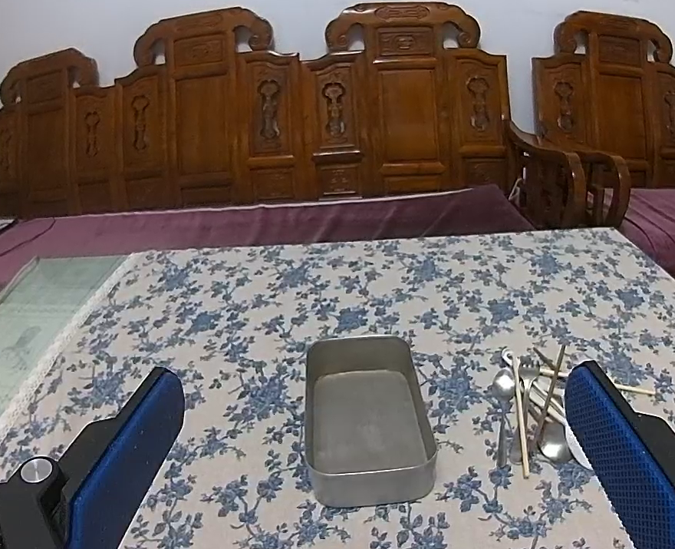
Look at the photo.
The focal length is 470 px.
What is the depth value of the carved wooden sofa at [261, 143]? Answer in a sentence.
I'd estimate 154.5 cm.
Determine whether the empty grey metal tray at [367, 419] is located at a distance greater than 100 cm from the camera. Return a boolean.
False
In this image, is the point at [660, 319] over 83 cm away from the camera? Return a boolean.
False
Give me the depth of the point at [416, 290]. Tell me briefly.
Around 77.1 cm.
For this image, determine the depth of the point at [126, 40]. Tell me briefly.
Around 148.5 cm.
what is distance of the point at [570, 342] to the camera
Tell me briefly.
Roughly 60.7 cm.
Let me know the depth of the point at [3, 59]. Answer in a sentence.
I'd say 150.8 cm.
distance camera the point at [104, 171]
Tell me briefly.
Estimated at 159.9 cm.
